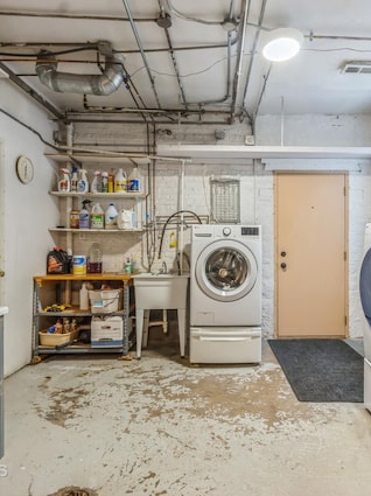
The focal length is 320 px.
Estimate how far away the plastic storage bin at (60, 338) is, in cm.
308.0
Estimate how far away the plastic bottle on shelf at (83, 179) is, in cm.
338.5
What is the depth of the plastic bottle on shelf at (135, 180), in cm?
346.6
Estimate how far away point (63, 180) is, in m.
3.363
